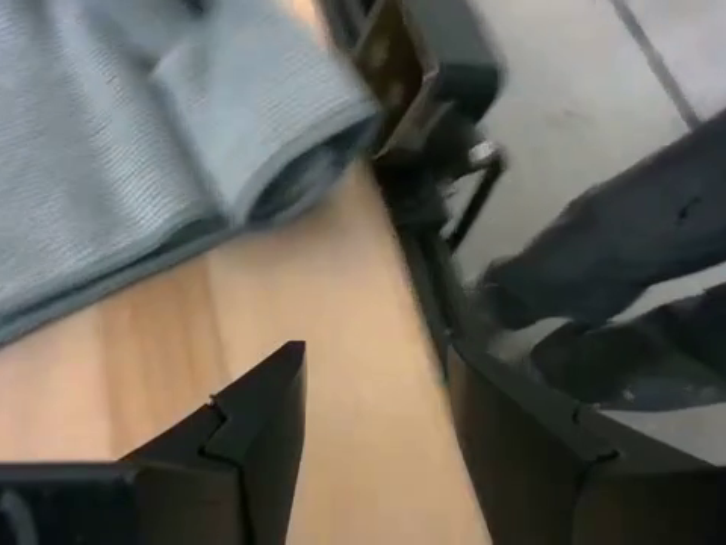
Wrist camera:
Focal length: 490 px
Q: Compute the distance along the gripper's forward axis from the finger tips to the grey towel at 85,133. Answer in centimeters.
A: 6.5 cm
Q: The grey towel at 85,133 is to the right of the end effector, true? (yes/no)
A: no
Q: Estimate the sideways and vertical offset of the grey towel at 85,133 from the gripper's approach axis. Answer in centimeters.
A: left: 9.0 cm; up: 4.5 cm
